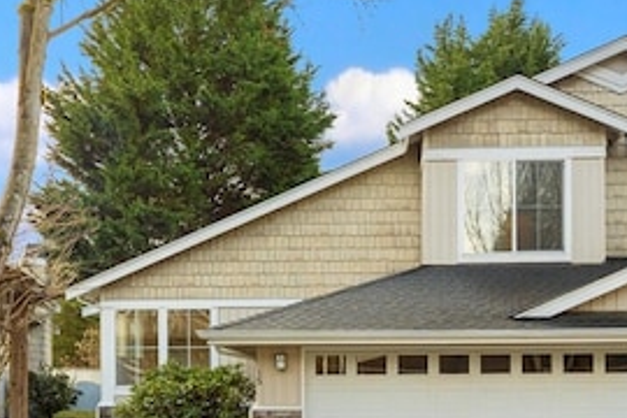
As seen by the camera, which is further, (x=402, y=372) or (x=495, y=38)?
(x=495, y=38)

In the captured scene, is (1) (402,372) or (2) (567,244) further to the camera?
(2) (567,244)

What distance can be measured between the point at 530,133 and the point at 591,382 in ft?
13.9

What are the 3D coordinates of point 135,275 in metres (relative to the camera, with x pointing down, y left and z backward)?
(1.13, 2.90, -12.67)

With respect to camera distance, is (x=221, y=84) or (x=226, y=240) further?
(x=221, y=84)

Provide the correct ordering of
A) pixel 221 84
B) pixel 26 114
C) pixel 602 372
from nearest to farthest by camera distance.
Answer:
pixel 26 114 < pixel 602 372 < pixel 221 84

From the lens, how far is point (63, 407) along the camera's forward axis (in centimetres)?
1870

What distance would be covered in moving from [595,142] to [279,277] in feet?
18.1

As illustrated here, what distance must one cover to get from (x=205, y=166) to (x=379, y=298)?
12.6m

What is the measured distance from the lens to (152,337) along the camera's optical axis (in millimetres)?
12666

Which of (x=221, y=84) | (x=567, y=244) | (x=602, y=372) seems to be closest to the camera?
(x=602, y=372)

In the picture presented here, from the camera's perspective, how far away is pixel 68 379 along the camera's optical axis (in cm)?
1962

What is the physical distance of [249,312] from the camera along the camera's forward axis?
12.5 metres

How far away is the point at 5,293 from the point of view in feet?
35.5

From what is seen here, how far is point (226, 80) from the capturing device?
23.1 m

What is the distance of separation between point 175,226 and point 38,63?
15445mm

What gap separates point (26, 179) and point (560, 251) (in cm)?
853

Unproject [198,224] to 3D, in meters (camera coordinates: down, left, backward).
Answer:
(0.50, 3.25, -22.16)

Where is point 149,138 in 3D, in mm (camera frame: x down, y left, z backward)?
(-1910, 4573, -22210)

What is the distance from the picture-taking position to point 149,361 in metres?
12.6

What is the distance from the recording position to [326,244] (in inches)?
497

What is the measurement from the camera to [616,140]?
1256 centimetres

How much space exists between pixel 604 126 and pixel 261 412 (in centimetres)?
699
